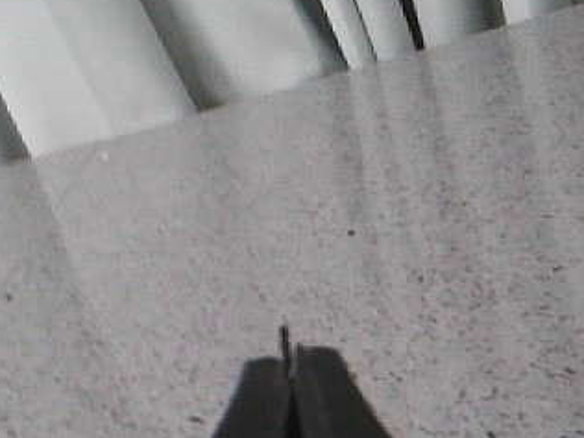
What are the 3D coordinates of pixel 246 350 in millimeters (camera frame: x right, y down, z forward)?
(-17, 48, 333)

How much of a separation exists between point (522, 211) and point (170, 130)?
325 millimetres

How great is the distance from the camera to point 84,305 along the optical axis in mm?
411

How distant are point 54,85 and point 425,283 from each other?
405 mm

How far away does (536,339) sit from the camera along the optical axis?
0.285 metres

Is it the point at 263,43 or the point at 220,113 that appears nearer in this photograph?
the point at 220,113

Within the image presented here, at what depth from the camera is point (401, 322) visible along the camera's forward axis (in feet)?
1.042

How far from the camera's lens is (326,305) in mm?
344

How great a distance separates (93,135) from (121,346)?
0.331 meters

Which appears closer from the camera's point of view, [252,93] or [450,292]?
[450,292]

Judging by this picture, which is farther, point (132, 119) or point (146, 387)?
point (132, 119)

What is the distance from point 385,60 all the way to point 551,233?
32.9 cm

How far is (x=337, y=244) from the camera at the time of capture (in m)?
0.387

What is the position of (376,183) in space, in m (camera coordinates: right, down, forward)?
(0.040, -0.017, 0.434)

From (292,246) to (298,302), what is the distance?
51 mm

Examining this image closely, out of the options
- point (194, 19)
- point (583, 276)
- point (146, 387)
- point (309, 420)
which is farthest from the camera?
point (194, 19)

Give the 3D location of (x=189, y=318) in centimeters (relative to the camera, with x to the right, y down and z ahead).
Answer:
(-4.1, 4.0, 36.7)

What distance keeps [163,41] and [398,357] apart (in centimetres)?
42.1

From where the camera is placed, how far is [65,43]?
632 millimetres

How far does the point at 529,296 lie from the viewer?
0.307m

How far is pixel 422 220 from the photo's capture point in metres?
0.384

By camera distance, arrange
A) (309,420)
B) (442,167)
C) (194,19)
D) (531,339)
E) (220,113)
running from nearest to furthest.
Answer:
(309,420)
(531,339)
(442,167)
(220,113)
(194,19)

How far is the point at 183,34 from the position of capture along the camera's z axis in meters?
0.673
